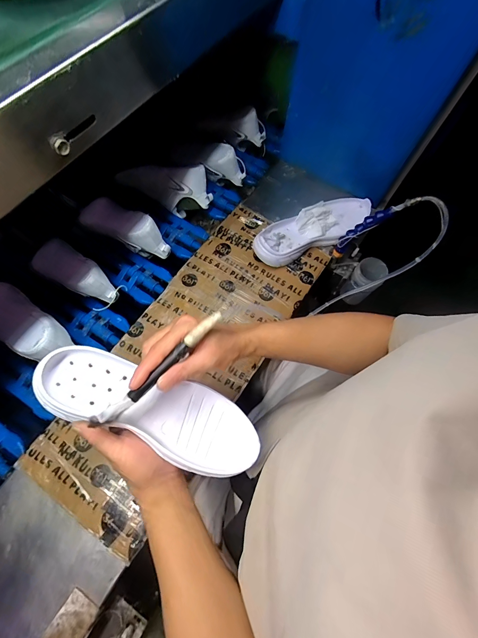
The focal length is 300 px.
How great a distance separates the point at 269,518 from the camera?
30.6 centimetres

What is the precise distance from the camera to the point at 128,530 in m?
0.459

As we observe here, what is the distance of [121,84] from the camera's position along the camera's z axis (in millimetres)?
608

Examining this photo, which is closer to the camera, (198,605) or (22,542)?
(198,605)

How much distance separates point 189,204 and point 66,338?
0.416m

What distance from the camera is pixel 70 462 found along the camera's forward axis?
1.605 feet

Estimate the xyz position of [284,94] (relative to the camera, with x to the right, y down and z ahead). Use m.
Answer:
(0.109, -0.541, 0.718)

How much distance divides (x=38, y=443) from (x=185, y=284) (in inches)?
14.90

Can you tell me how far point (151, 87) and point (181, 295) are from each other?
1.478ft

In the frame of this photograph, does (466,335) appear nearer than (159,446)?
Yes

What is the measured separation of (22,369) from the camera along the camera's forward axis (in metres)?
0.577

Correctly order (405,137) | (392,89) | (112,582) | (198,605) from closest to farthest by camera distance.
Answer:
(198,605) < (112,582) < (392,89) < (405,137)

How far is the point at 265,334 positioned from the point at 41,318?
0.402 meters

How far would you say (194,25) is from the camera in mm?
566

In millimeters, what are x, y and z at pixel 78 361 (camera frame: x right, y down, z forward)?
(-201, 54, 374)

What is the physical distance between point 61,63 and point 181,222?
45.0 cm

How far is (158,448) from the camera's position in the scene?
355mm

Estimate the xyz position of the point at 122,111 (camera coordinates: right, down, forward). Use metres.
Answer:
(-0.254, -0.452, 0.651)

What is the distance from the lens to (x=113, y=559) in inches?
17.42

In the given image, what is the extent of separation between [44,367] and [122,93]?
1.958ft

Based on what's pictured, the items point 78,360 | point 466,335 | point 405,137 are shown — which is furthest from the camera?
point 405,137

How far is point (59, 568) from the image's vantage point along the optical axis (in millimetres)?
434

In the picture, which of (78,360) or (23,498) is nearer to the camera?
(78,360)
